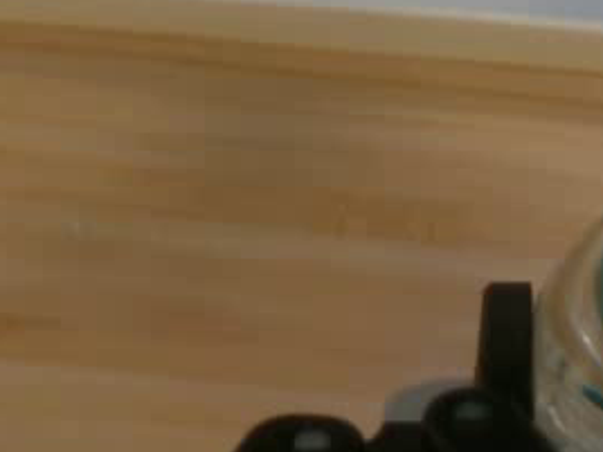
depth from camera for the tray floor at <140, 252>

About 339 mm.

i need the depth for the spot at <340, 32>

348 mm, roughly.

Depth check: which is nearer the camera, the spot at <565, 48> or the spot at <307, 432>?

Should be the spot at <307, 432>.

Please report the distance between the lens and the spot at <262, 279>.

Depth: 333 mm.

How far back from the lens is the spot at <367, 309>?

Looks like 327 mm.

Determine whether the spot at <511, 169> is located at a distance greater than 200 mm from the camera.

Yes.

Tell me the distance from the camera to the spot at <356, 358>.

Somewhere near 323 mm.

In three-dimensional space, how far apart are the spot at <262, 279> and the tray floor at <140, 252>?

They're about 31 mm apart.

